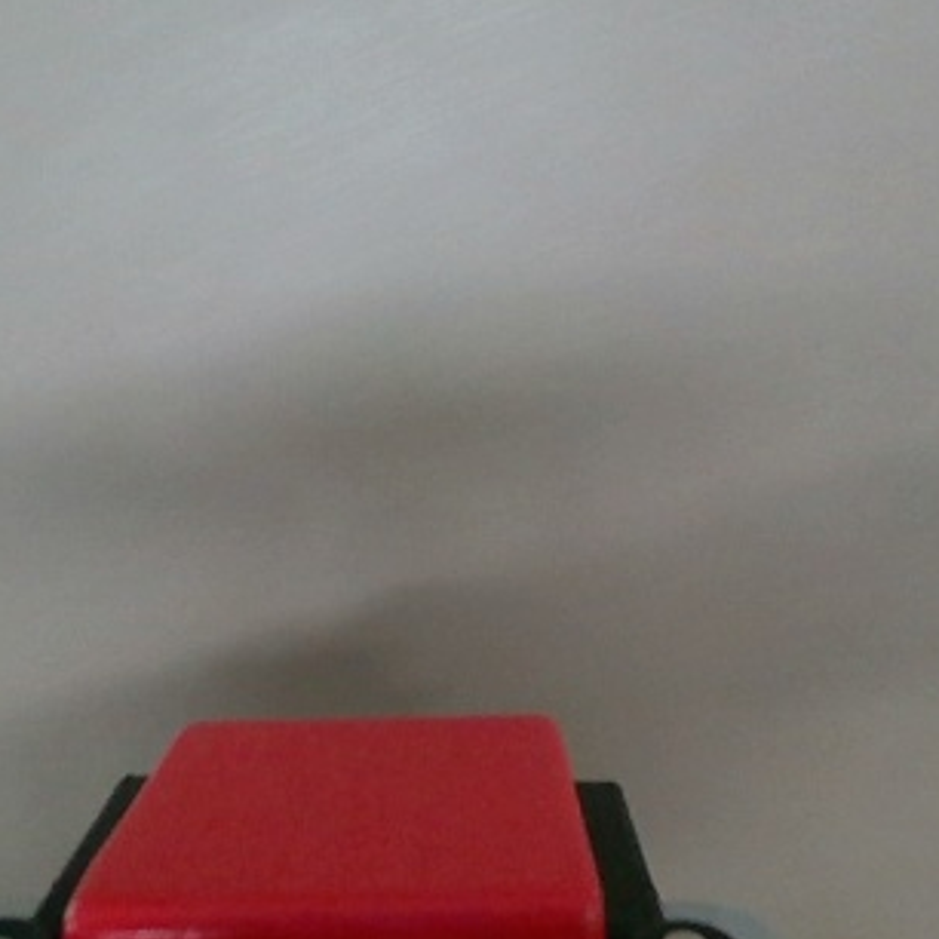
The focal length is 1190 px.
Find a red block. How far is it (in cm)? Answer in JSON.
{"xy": [332, 915], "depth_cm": 10.9}
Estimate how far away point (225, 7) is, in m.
0.235
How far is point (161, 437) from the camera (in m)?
0.244
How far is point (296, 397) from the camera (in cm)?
24.5
